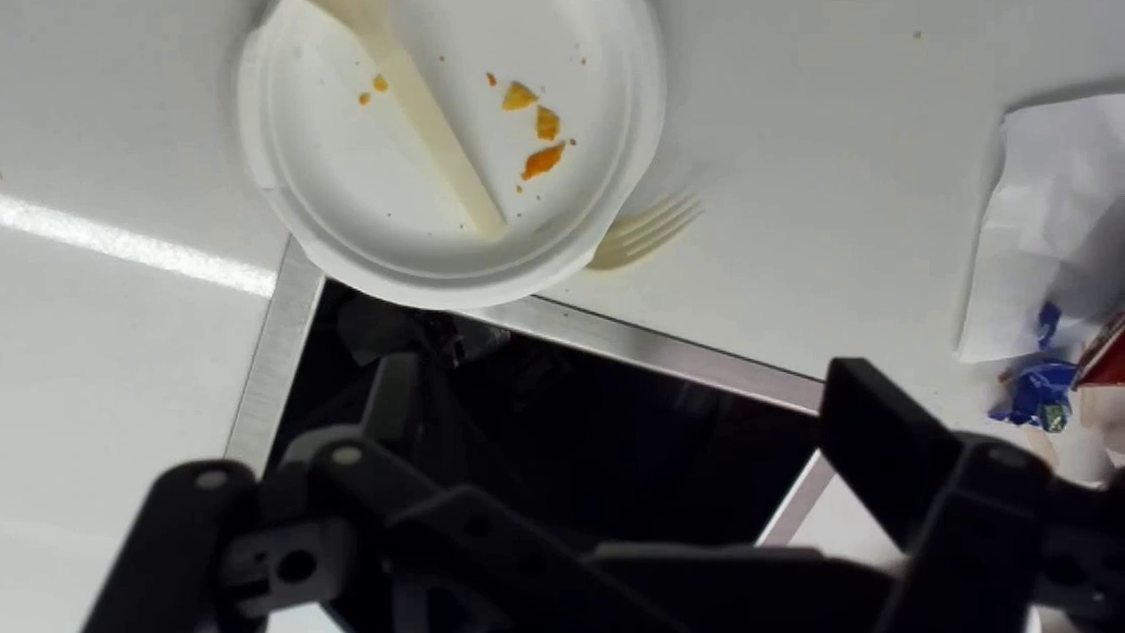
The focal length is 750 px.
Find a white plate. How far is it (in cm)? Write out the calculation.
Location: (515, 5)
Opposite edges: (239, 122), (662, 122)
Apparent size = 662 - 239 = 423 px
Physical size ~ 14.8 cm
Depth = focal length * physical size / apparent size = 750 * 14.8 / 423 = 26.2 cm
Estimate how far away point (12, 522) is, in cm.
32.5
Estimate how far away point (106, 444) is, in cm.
31.5
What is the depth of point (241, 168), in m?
0.273
